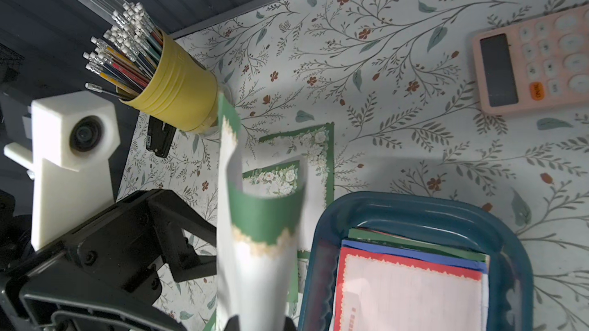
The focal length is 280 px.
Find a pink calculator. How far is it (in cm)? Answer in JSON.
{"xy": [567, 60], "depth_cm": 24.7}
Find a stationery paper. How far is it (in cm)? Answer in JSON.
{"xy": [409, 306], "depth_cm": 26.7}
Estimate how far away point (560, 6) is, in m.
0.270
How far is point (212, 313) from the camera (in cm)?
41.5
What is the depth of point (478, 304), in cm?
24.1
